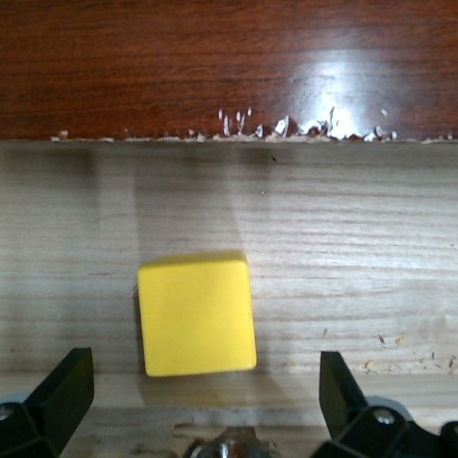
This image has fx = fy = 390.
Question: To aim at the block at (198,317), must I shift up or down in what my camera sees?
Answer: Nudge it up.

Question: How far should you strafe to line up with the block at (198,317) (m)?
Answer: Approximately 0.005 m left.

Question: The block at (198,317): how far in front of the fingers, along the direction the hand points (m)?
Answer: 0.007 m more.

